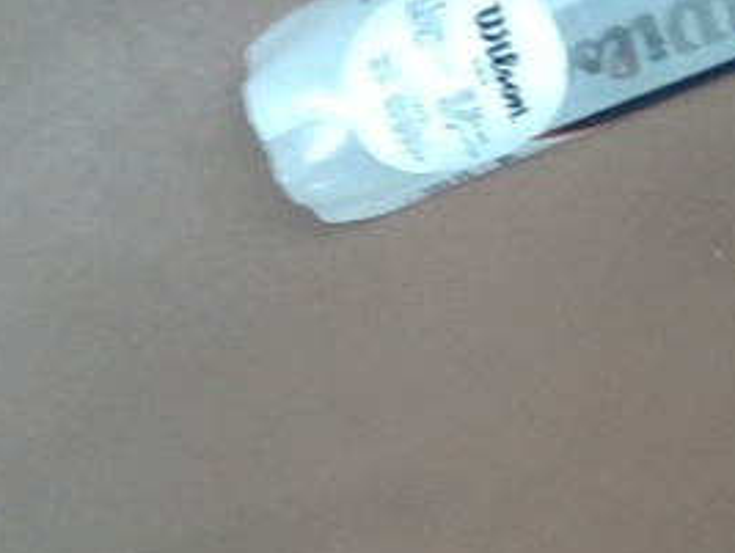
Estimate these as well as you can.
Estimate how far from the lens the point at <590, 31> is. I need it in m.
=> 0.327 meters
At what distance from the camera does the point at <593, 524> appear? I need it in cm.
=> 45.3 centimeters
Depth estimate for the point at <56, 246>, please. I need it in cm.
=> 47.0 centimeters
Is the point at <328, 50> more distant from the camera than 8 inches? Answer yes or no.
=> Yes
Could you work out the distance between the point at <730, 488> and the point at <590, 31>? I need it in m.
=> 0.212 meters
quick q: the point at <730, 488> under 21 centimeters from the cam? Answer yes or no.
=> No
